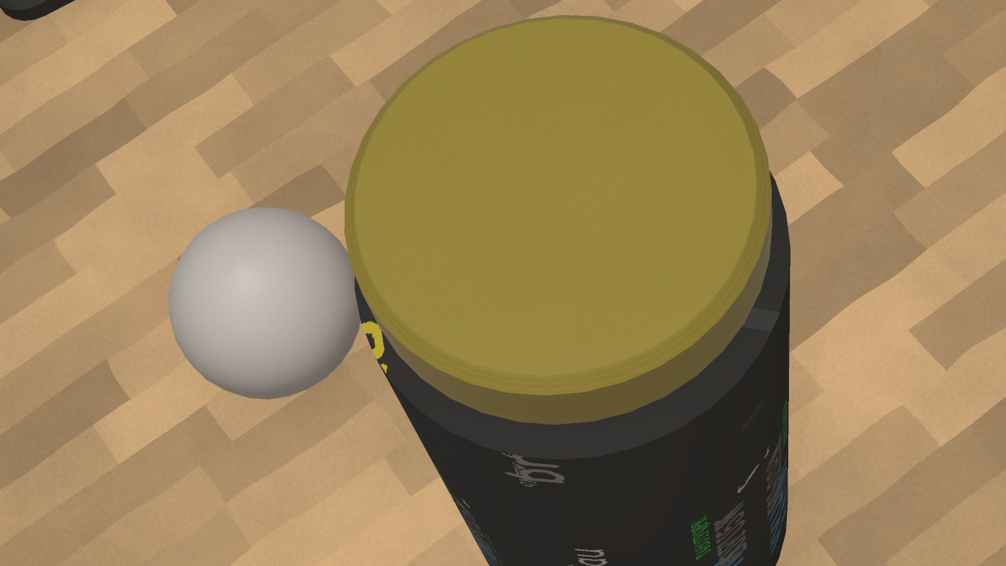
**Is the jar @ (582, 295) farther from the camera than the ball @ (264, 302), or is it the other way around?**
The ball is further away.

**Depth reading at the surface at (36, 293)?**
It's about 41.6 centimeters away.

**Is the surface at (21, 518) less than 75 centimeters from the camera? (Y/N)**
Y

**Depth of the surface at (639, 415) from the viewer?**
24.0 centimeters or so.

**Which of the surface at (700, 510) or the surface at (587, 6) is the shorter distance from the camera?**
It looks like the surface at (700, 510) is nearer.

